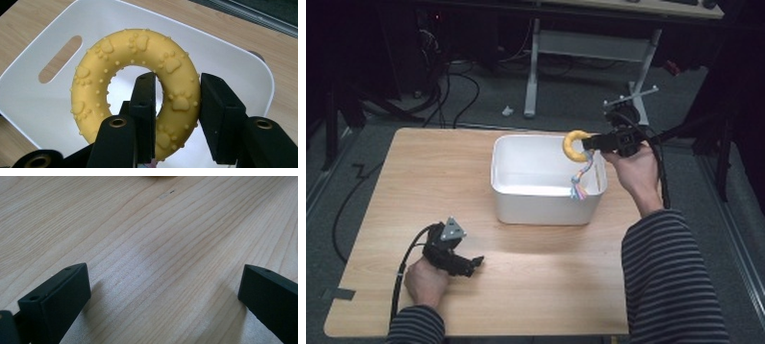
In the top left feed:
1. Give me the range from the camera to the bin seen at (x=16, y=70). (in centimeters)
Approx. 25.0 centimeters
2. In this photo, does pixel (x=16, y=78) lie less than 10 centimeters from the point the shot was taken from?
Nope
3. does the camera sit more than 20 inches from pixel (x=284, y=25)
Yep
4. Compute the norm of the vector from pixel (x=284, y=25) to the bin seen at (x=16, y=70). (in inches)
Approx. 47.5 inches
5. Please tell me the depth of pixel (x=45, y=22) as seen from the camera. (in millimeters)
Approx. 480 millimeters
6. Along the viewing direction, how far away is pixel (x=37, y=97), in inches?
Approx. 11.5 inches
